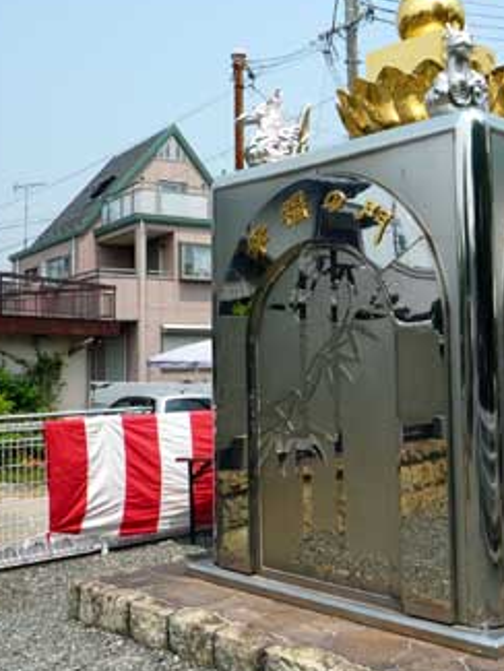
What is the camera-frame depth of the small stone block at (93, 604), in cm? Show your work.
Edge pixels: (94, 581), (87, 625)
True span across the line of sight ≈ 30.5 cm
Apparent span = sqrt((94 - 87)^2 + (625 - 581)^2) = 45 px
Focal length ≈ 760 px
Distance from the camera = focal length * true span / apparent span = 760 * 30.5 / 45 = 515.1 cm
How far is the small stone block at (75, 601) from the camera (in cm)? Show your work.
Edge pixels: (75, 582), (73, 620)
True span across the line of sight ≈ 27.0 cm
Apparent span = sqrt((75 - 73)^2 + (620 - 582)^2) = 38 px
Distance from the camera = focal length * true span / apparent span = 760 * 27.0 / 38 = 540.0 cm
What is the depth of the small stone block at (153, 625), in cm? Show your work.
Edge pixels: (150, 596), (150, 647)
True span across the line of sight ≈ 31.4 cm
Apparent span = 647 - 596 = 51 px
Distance from the camera = focal length * true span / apparent span = 760 * 31.4 / 51 = 467.9 cm
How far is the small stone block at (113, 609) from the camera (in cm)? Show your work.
Edge pixels: (117, 589), (113, 632)
True span across the line of sight ≈ 28.7 cm
Apparent span = sqrt((117 - 113)^2 + (632 - 589)^2) = 43 px
Distance from the camera = focal length * true span / apparent span = 760 * 28.7 / 43 = 507.3 cm
